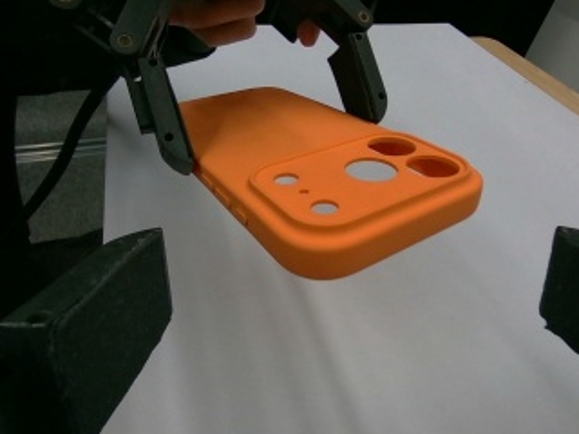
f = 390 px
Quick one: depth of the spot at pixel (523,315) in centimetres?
23.7 centimeters
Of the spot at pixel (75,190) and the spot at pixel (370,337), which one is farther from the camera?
the spot at pixel (75,190)
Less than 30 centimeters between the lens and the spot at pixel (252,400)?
yep
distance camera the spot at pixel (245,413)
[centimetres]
19.2 centimeters
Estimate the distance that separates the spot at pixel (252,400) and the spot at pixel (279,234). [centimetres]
12.8 centimeters
